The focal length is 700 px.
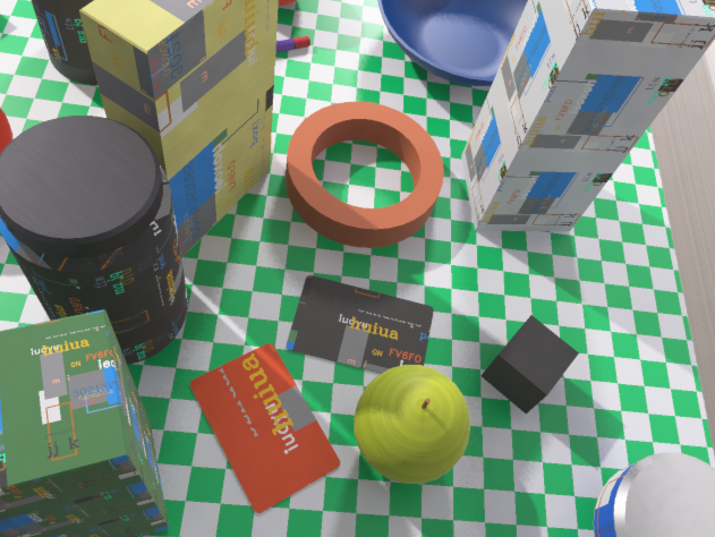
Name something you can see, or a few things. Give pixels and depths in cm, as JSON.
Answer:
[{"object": "card", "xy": [359, 326], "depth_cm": 44.6}, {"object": "box", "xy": [587, 71], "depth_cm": 36.0}]

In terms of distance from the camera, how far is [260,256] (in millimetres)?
461

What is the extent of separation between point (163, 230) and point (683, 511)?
1.027 ft

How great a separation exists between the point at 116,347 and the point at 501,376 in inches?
9.19

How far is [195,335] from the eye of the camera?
429mm

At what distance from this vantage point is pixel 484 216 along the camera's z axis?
18.86 inches

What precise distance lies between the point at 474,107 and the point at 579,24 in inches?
8.51

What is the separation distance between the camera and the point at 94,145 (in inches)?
12.59

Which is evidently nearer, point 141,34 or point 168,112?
point 141,34

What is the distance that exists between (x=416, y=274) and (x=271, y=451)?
150 millimetres

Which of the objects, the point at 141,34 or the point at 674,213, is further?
the point at 674,213

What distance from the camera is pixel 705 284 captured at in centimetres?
82.3

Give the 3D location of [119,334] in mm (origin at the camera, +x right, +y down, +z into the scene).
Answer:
(-124, 35, 373)

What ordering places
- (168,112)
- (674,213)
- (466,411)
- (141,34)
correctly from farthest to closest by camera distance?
(674,213) > (466,411) > (168,112) > (141,34)

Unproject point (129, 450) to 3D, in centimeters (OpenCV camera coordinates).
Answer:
(-8.0, 6.4, 25.2)

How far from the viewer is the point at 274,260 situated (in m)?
0.462

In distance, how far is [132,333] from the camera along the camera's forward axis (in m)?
0.377

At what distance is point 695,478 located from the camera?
391 mm
